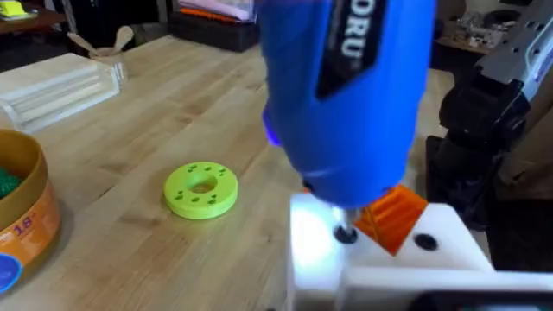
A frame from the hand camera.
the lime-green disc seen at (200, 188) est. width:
3.5 inches.
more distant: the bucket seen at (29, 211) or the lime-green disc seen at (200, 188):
The lime-green disc.
